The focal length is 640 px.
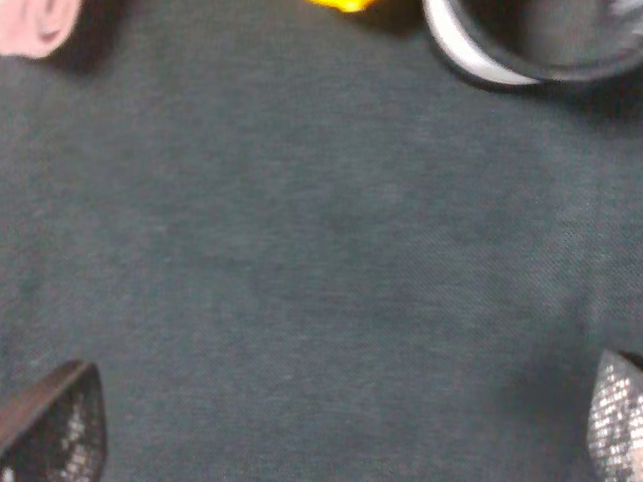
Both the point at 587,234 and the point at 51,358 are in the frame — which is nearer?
the point at 587,234

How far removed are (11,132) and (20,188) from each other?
0.03 metres

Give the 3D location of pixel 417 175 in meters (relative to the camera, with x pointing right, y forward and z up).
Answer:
(0.048, 0.318, 0.033)

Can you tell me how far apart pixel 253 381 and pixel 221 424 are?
0.097 feet

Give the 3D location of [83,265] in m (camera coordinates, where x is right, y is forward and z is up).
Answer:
(-0.123, 0.336, -0.013)

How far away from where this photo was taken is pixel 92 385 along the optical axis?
0.11 metres

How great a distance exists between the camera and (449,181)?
1.041 ft

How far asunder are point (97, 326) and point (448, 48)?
8.81 inches

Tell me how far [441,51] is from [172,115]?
5.32 inches

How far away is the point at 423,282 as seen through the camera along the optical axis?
326mm

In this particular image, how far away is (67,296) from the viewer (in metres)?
0.34

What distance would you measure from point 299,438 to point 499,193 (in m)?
0.16

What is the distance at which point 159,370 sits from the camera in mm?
342

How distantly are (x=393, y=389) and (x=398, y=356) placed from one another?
1.8 centimetres

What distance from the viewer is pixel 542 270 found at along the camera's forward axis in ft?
1.05

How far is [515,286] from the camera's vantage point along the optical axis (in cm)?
32.3

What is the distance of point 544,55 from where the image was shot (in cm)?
29.9

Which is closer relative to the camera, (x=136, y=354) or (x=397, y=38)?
(x=397, y=38)

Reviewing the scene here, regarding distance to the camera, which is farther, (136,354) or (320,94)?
(136,354)

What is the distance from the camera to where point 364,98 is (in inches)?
12.38

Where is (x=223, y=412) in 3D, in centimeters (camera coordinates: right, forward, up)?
(-5.2, 34.3, -9.1)
